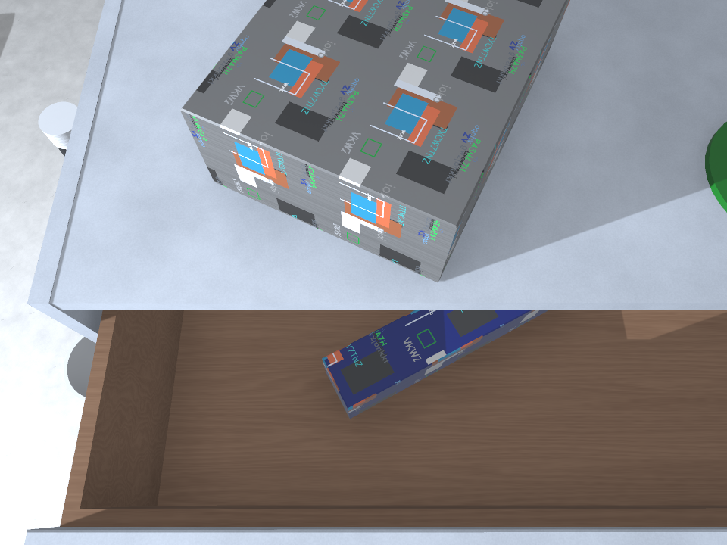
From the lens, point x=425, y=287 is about 10.4 inches away.
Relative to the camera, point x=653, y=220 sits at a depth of 10.9 inches.
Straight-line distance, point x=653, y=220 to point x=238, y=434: 11.5 inches.
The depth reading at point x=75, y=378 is 18.0 inches.
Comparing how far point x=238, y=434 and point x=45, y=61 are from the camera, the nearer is point x=238, y=434.
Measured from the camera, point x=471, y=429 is 14.8 inches away.
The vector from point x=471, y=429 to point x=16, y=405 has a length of 59.8 inches.
